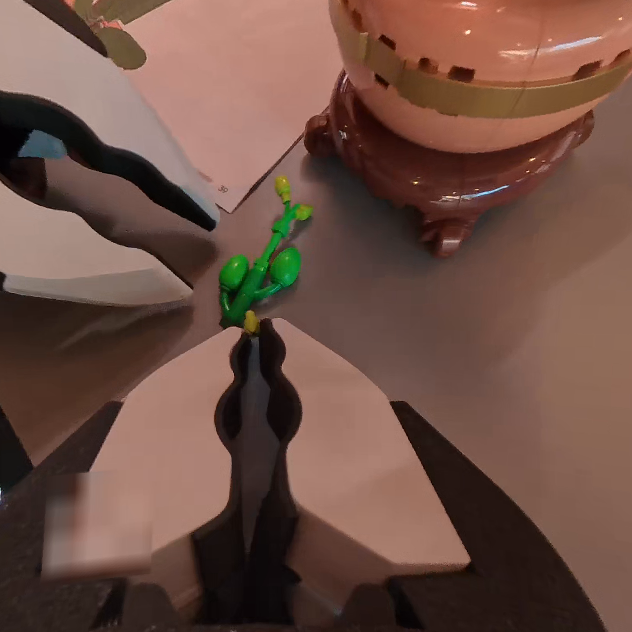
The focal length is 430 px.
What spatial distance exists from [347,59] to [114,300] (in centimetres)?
9.3

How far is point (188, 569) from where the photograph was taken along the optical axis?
6.2cm

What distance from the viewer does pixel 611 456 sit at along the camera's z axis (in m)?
0.135

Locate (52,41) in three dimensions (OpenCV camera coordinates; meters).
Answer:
(-0.072, -0.073, 0.118)

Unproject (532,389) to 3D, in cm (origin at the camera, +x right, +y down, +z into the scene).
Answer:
(6.6, 2.4, 14.3)

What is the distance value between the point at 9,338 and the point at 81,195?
0.064m

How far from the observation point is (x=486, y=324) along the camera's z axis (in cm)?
15.2

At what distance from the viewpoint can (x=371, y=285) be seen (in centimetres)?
15.7

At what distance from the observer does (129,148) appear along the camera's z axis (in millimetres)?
127

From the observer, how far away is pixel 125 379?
0.466 ft

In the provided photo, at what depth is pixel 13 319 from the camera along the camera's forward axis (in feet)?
0.493

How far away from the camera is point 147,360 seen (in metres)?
0.145

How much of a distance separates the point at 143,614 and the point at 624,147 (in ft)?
0.678

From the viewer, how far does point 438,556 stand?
0.210 ft

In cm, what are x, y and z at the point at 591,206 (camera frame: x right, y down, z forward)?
(9.3, -3.6, 16.8)

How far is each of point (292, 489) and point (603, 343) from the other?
0.123 m
